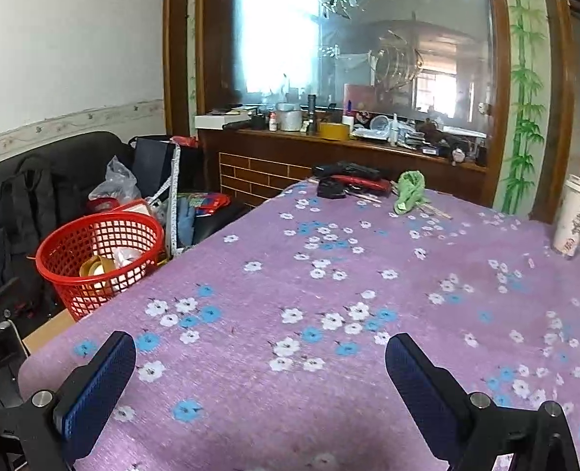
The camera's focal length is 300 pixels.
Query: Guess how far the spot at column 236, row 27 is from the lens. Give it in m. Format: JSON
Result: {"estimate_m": 1.241}
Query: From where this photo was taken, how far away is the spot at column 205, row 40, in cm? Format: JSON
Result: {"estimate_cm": 115.4}
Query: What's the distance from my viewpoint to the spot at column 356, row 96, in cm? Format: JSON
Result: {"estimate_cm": 106.9}
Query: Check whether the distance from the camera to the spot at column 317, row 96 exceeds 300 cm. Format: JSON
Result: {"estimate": false}
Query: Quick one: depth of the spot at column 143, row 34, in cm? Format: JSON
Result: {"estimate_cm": 131.0}
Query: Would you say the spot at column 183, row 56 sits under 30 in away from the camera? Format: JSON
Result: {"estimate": false}
